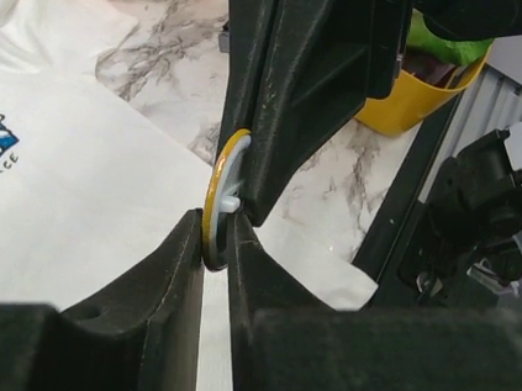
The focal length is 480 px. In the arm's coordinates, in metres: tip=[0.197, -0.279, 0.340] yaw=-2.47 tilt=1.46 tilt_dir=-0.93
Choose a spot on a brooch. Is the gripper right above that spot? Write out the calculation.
Brooch: pixel (223, 200)
Going straight down, the gripper lands at: (141, 386)
Offset right in the image: about 0.000 m
Offset up in the image: about 0.001 m
Image right, in the arm's axes = (cos(yaw), sin(yaw)) = (cos(-2.47), sin(-2.47)) = (-0.783, -0.622)
Image up, in the arm's axes = (-sin(yaw), cos(yaw)) = (0.622, -0.783)
Move = offset right * image right + offset up * image up = 0.000 * (-0.783, -0.622) + 0.001 * (0.622, -0.783) = (0.001, -0.001) m
Goal = tip + move = (0.197, -0.279) + (0.001, -0.001) = (0.198, -0.280) m
Distance to move = sqrt(0.001^2 + (-0.001)^2) = 0.001 m
Lined up (within 0.02 m)? 0.001 < 0.02, so yes
